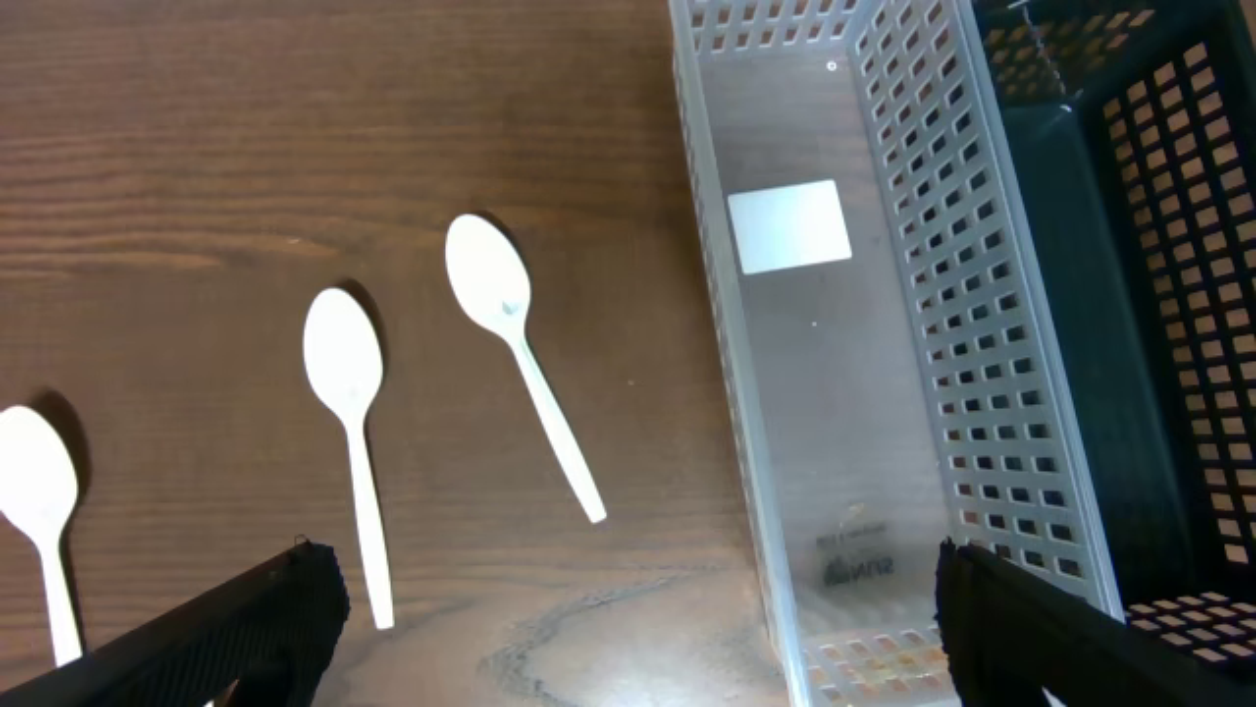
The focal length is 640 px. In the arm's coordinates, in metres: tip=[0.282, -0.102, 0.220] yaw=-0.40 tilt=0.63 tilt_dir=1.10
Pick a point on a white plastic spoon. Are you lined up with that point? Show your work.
White plastic spoon: pixel (36, 468)
Spot straight below the gripper: (607, 498)
Gap right in the picture ≈ -0.279 m
Gap up in the picture ≈ 0.013 m
Picture right, in the arm's axes = (cos(yaw), sin(yaw)) = (cos(-0.40), sin(-0.40)) = (0.921, -0.389)
Picture up, in the arm's axes = (-sin(yaw), cos(yaw)) = (0.389, 0.921)
Move = gap right × picture right + gap up × picture up = -0.279 × (0.921, -0.389) + 0.013 × (0.389, 0.921) = (-0.252, 0.121) m
Target = tip + move = (0.282, -0.102) + (-0.252, 0.121) = (0.030, 0.019) m
Length of the move = √((-0.252)² + 0.121²) = 0.280 m
Lined up (within 0.02 m)? 0.280 ≥ 0.02, so no
